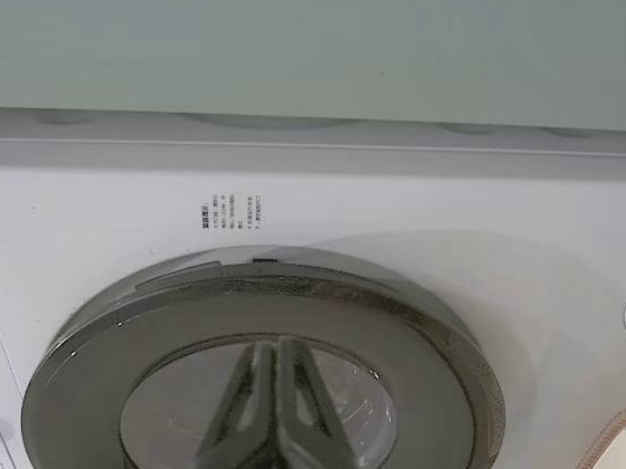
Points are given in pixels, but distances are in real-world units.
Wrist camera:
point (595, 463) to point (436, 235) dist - 31.0 cm
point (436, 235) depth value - 44.8 cm
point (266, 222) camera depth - 42.2 cm
